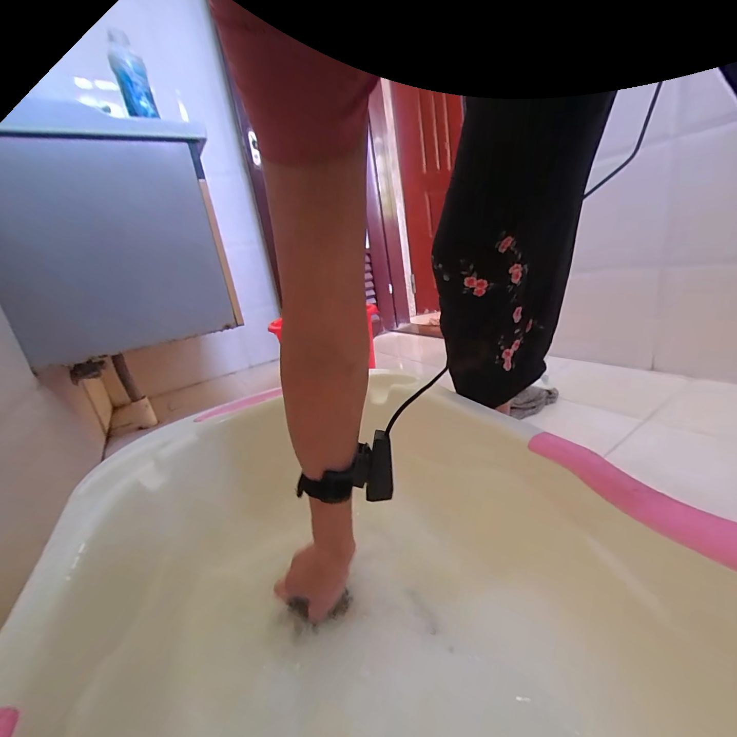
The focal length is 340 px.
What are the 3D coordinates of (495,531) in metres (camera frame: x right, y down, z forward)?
(0.167, 0.216, 0.449)

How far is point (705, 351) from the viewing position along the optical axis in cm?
72.6

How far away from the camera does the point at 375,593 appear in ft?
1.464

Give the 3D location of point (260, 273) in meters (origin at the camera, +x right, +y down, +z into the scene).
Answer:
(-0.524, -0.462, 1.662)

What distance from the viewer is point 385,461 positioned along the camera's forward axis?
357 millimetres

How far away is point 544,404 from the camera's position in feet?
2.827

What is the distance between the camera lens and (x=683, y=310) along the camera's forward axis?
783 millimetres

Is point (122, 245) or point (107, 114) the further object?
point (122, 245)

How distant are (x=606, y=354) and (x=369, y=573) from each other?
873mm

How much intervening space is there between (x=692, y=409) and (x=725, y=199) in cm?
43.7

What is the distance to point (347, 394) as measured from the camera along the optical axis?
297mm

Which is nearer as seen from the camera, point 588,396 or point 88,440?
point 588,396

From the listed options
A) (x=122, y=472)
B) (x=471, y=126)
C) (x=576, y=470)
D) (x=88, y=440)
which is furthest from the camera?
(x=88, y=440)

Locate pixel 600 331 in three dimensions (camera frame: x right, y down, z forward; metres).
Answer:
(0.652, -0.105, 0.958)

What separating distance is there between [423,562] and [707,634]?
27.6cm

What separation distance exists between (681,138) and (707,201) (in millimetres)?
156

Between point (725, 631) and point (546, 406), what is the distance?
0.633 metres

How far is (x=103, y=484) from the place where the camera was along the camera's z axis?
42.7cm

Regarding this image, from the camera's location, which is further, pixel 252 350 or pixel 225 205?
pixel 252 350

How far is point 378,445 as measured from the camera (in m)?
0.355

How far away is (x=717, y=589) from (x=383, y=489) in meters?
0.311

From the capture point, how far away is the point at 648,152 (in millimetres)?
810

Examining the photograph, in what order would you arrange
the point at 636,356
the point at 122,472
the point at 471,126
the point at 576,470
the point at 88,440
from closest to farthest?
the point at 576,470, the point at 471,126, the point at 122,472, the point at 636,356, the point at 88,440
